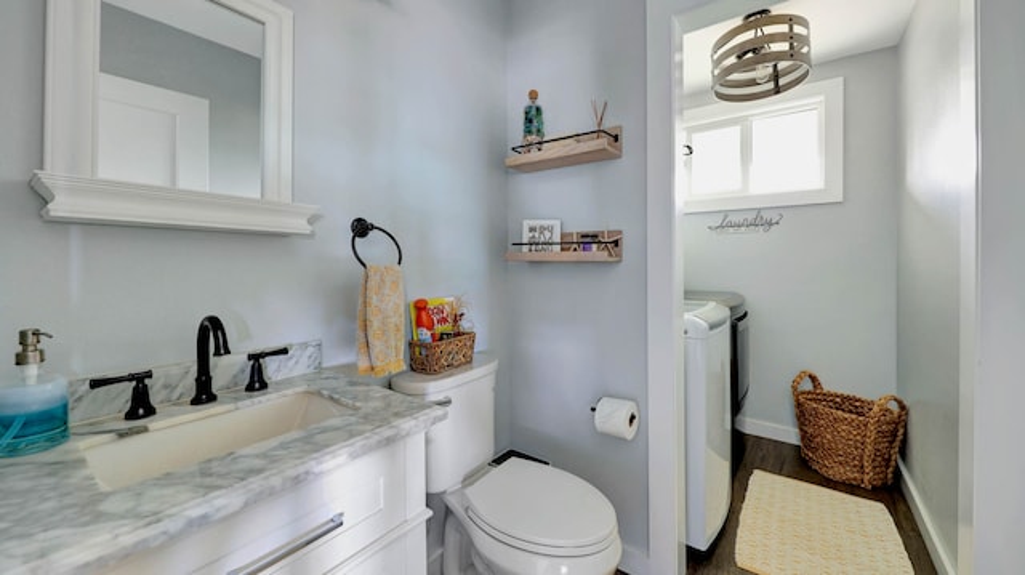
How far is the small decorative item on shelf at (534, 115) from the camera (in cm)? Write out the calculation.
Edges: (535, 89), (533, 146)
Actual size ≈ 25.0 cm
Size in pixels = sqrt((535 - 533)^2 + (146 - 89)^2) = 57 px
Focal length ≈ 390 px
Distance = focal length * actual size / size in pixels = 390 * 25.0 / 57 = 171.1 cm
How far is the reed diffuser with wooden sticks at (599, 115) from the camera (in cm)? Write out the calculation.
Edges: (596, 99), (596, 133)
Actual size ≈ 13.8 cm
Size in pixels = 133 - 99 = 34 px
Distance = focal length * actual size / size in pixels = 390 * 13.8 / 34 = 158.3 cm
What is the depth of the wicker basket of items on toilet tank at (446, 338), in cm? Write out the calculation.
Edges: (441, 298), (441, 373)
Actual size ≈ 27.5 cm
Size in pixels = 373 - 298 = 75 px
Distance = focal length * actual size / size in pixels = 390 * 27.5 / 75 = 143.0 cm
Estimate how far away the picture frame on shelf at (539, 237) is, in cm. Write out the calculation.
Edges: (521, 235), (561, 235)
Actual size ≈ 17.8 cm
Size in pixels = 561 - 521 = 40 px
Distance = focal length * actual size / size in pixels = 390 * 17.8 / 40 = 173.6 cm
